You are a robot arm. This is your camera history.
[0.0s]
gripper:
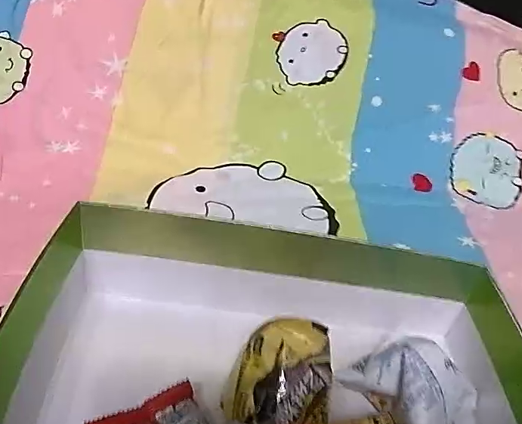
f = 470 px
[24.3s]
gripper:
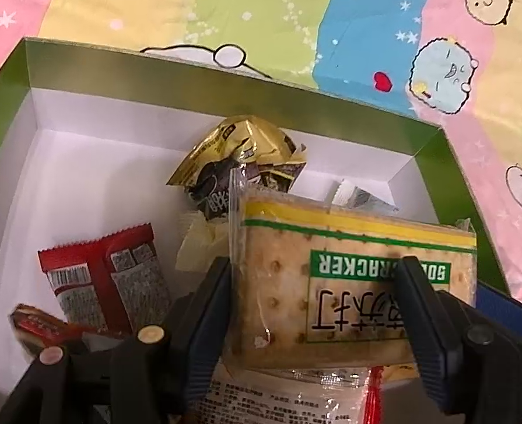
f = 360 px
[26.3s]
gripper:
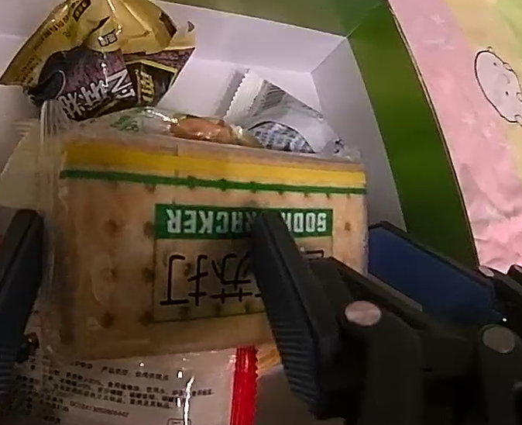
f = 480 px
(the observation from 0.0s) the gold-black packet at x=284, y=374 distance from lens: 21.3 cm.
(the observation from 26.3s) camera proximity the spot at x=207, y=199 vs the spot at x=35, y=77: The spot at x=207, y=199.
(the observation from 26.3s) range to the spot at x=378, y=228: 16.3 cm.
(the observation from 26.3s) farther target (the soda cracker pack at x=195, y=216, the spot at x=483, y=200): The spot at x=483, y=200.
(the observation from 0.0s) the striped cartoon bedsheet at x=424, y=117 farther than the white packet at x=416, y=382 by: 26.7 cm.
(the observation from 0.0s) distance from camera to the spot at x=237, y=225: 27.4 cm.
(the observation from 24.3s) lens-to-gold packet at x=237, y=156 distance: 18.0 cm.
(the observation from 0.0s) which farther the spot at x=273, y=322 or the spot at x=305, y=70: The spot at x=305, y=70.
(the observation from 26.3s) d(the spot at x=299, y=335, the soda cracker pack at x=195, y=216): 4.3 cm.
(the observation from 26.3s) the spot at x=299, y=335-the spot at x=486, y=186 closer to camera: The spot at x=299, y=335.
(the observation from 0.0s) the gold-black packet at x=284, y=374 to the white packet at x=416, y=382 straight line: 7.3 cm.
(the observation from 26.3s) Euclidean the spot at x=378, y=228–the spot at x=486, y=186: 19.8 cm.
